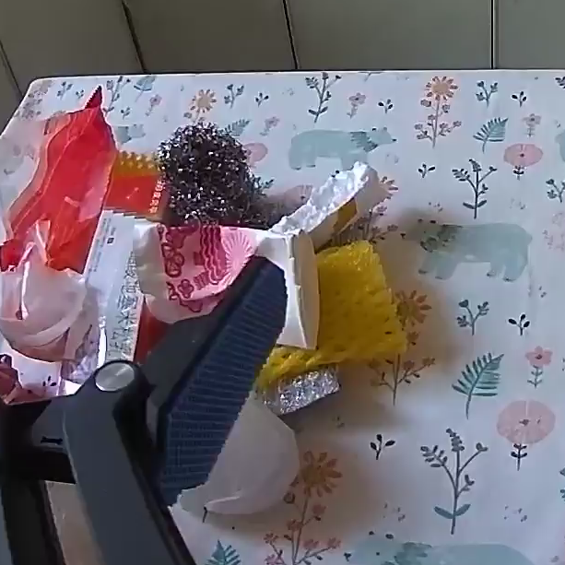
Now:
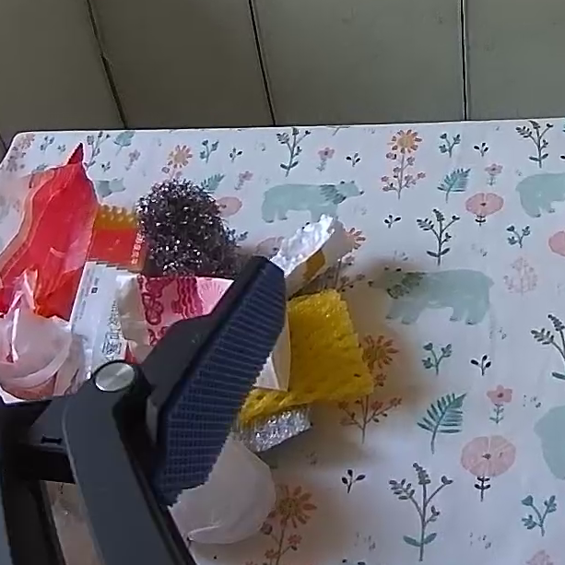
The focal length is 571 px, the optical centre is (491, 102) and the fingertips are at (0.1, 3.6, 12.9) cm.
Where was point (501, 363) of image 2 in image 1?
[540, 323]
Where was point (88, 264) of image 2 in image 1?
[104, 212]
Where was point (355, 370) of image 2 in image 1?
[387, 328]
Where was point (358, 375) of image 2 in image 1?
[390, 333]
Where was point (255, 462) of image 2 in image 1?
[279, 426]
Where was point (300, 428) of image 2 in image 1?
[328, 389]
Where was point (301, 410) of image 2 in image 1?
[330, 370]
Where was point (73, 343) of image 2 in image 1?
[87, 297]
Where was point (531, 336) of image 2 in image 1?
out of view
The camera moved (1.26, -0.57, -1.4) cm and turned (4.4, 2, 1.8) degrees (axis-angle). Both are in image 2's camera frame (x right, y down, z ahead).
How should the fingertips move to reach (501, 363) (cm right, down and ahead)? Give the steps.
Same point in image 1: (540, 323)
Lens distortion: too large to triangulate
Depth ~ 25.1 cm
Right of the camera ~ 0.5 cm
Down from the camera ~ 12.4 cm
From the fingertips = (right, down, depth) - fingertips = (0.5, 12.4, 25.1) - (0.1, 3.6, 12.9) = (0.4, 8.8, 12.2) cm
Would closing now pinch that exact spot? no
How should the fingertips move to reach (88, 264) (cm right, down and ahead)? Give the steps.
Same point in image 1: (104, 212)
Lens distortion: too large to triangulate
Depth ~ 24.5 cm
Right of the camera ~ -22.1 cm
Down from the camera ~ 8.9 cm
From the fingertips = (right, down, depth) - fingertips = (-22.1, 8.9, 24.5) - (0.1, 3.6, 12.9) = (-22.2, 5.3, 11.6) cm
Would closing now pinch that exact spot? no
